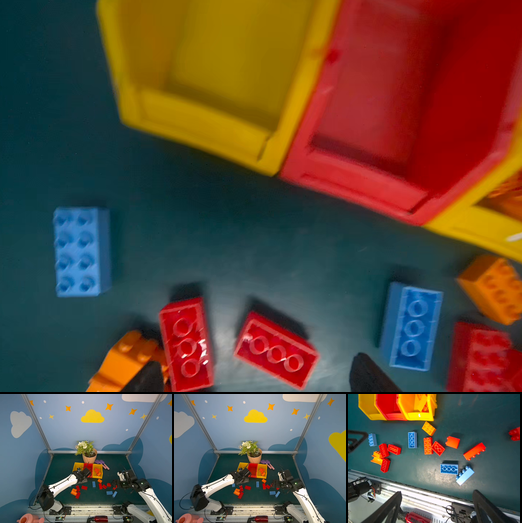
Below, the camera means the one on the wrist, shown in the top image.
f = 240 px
From the wrist camera view, how far is the red brick located at 276,350 from the fingertips?
Answer:
4.8 inches
